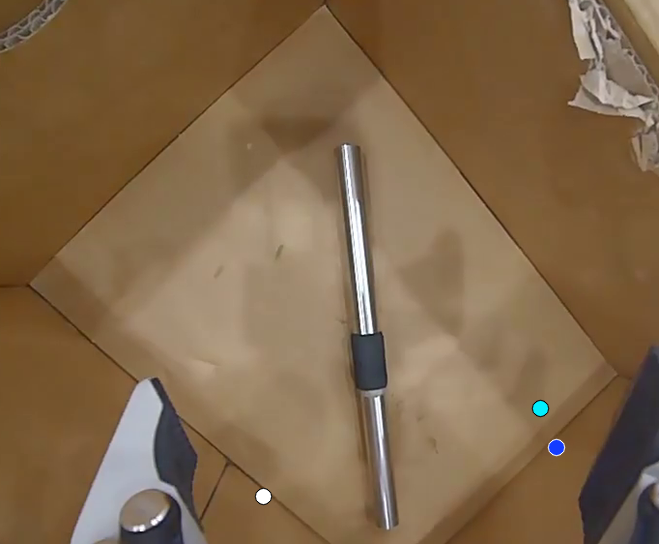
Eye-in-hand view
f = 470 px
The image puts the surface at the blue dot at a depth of 0.272 meters.
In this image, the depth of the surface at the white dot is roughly 0.271 meters.
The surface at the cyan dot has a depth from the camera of 0.282 meters.
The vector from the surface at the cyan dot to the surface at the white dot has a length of 0.181 meters.
